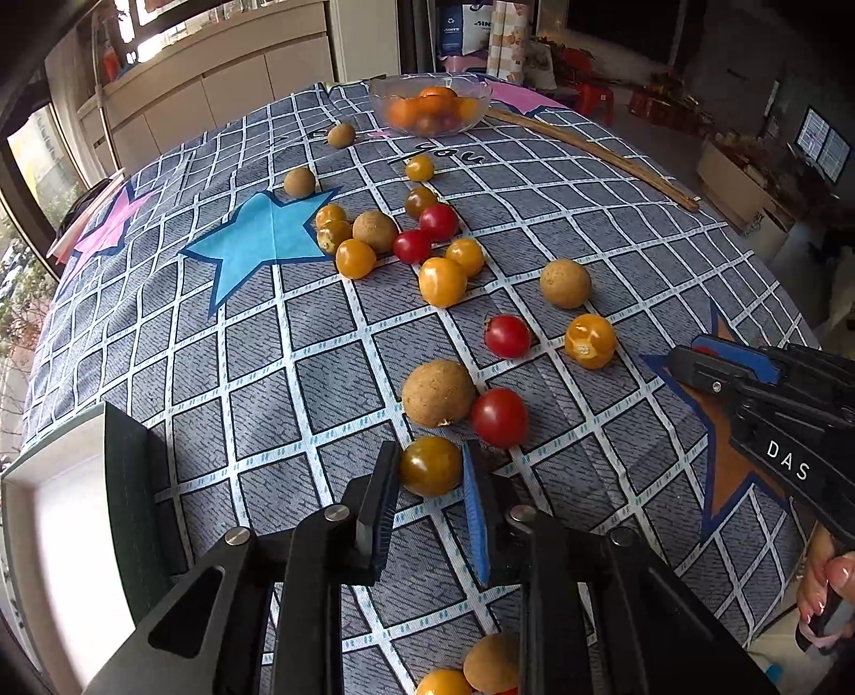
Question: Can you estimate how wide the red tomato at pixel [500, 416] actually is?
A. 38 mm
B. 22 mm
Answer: B

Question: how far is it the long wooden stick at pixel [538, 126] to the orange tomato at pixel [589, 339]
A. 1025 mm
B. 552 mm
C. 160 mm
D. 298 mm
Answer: D

